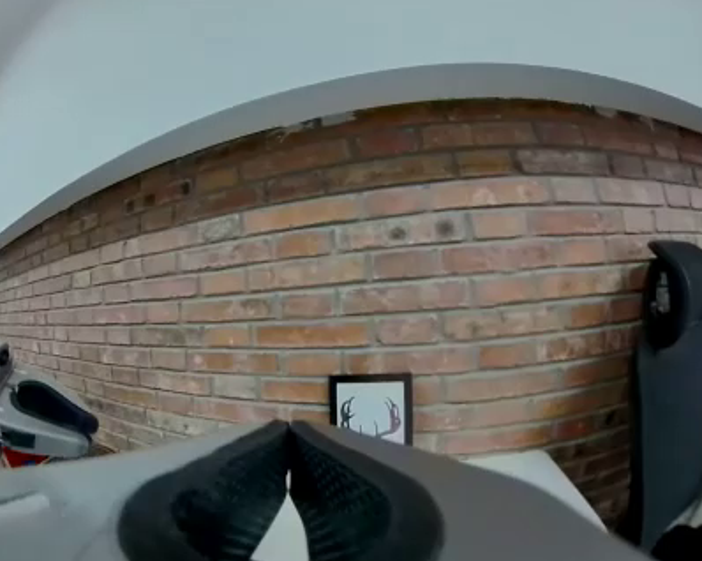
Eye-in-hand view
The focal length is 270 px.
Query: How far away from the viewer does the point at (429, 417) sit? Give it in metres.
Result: 0.484 m.
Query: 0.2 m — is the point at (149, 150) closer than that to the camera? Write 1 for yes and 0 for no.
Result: 0
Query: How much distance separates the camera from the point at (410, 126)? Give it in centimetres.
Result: 48.2 cm.
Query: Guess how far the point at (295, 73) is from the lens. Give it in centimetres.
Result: 35.4 cm.
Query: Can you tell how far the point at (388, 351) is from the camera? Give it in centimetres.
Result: 49.1 cm.
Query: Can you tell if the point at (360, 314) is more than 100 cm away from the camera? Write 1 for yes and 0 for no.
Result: 0
